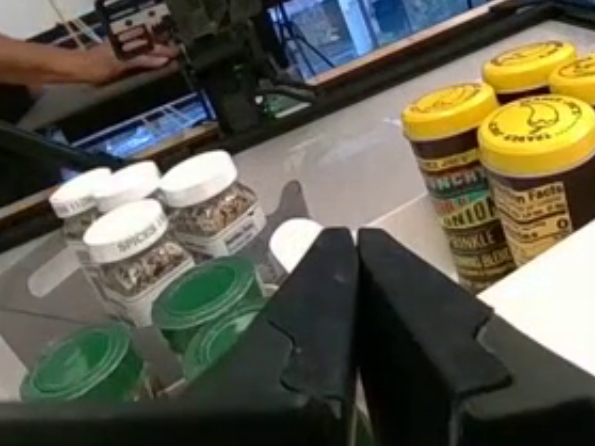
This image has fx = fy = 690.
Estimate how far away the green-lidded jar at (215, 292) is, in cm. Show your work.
True span ≈ 4.1 cm
Endpoints: (161, 328), (254, 267)
Span in pixels = √((254 - 161)² + (328 - 267)²) = 111 px
Distance = focal length × true span / span in pixels = 690 × 4.1 / 111 = 25.5 cm
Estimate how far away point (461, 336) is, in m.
0.070
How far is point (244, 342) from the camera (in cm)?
6.8
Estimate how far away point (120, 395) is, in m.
0.249
